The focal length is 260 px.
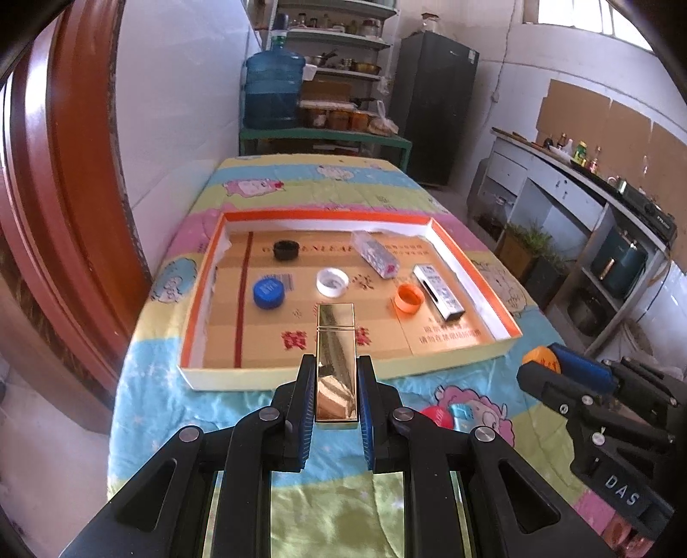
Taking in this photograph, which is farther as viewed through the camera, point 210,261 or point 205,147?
point 205,147

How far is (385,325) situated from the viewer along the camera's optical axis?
0.807 ft

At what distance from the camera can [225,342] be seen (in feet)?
0.681

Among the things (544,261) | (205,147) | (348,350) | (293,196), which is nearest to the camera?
(348,350)

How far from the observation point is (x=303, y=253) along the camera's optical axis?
30.9 cm

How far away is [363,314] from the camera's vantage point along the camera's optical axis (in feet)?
0.825

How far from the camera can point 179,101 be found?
28.5 centimetres

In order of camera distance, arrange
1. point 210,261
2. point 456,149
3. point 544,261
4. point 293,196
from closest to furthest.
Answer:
point 210,261, point 293,196, point 544,261, point 456,149

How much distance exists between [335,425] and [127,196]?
296 mm

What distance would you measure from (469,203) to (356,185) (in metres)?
1.618

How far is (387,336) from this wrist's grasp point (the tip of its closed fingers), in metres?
0.115

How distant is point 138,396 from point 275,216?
0.862 feet

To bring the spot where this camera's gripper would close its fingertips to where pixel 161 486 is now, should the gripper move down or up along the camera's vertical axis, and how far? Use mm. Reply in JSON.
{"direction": "down", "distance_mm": 17}

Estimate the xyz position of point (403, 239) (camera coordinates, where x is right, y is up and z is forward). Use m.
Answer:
(0.094, 0.078, 0.370)

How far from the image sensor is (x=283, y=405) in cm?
8.7

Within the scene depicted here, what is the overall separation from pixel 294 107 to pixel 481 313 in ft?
3.837

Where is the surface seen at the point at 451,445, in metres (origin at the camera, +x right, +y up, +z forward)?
(0.034, -0.047, 0.066)

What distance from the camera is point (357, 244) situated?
12.81 inches

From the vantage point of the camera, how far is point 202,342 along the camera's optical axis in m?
0.200

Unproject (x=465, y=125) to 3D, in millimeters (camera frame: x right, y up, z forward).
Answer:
(1200, 1598, 1924)

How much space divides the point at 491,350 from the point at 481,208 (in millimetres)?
1643

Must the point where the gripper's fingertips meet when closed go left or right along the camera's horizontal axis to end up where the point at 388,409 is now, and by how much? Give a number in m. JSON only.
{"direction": "right", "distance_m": 0.017}

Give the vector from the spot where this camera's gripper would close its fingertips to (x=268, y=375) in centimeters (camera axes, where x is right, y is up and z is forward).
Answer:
(-4.7, -2.0, 3.6)

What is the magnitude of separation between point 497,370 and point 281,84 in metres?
1.253

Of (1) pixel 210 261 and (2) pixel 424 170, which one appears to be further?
(2) pixel 424 170

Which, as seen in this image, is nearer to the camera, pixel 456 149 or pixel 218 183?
pixel 218 183

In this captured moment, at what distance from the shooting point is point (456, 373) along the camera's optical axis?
0.214 meters
